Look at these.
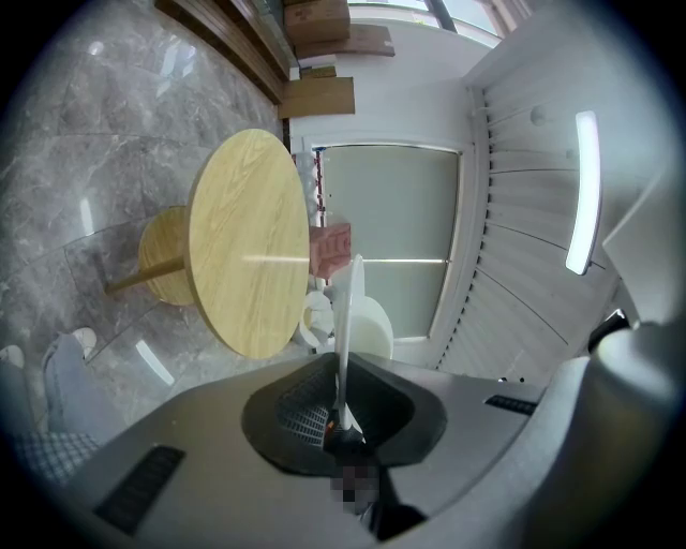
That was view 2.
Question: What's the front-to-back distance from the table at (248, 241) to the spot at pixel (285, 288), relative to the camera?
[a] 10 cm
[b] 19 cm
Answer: [b]

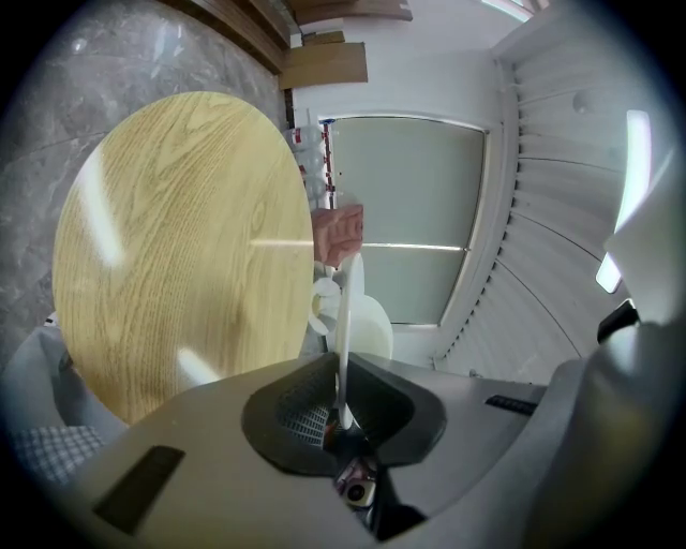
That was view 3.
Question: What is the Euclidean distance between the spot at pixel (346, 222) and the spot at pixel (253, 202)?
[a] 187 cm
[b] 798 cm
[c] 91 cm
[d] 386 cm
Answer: [a]

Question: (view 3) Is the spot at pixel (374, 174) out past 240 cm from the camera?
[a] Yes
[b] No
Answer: [b]

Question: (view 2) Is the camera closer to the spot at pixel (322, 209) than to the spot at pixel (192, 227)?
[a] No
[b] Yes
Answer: [a]

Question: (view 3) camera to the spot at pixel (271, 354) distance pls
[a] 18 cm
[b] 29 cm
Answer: [b]

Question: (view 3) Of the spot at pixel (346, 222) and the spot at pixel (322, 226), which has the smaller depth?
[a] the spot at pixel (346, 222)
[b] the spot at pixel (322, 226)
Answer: [b]

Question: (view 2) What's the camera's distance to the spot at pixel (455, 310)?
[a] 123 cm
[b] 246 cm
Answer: [b]

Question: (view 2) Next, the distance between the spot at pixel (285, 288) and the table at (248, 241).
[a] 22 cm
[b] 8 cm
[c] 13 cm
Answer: [a]

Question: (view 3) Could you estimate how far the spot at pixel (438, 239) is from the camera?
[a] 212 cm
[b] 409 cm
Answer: [a]

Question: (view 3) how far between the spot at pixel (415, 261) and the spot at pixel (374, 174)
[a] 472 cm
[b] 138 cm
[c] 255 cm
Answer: [b]

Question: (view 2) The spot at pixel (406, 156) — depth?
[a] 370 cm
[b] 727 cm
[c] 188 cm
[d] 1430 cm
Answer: [c]

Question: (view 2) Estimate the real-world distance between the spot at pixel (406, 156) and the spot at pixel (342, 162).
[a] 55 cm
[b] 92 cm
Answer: [b]

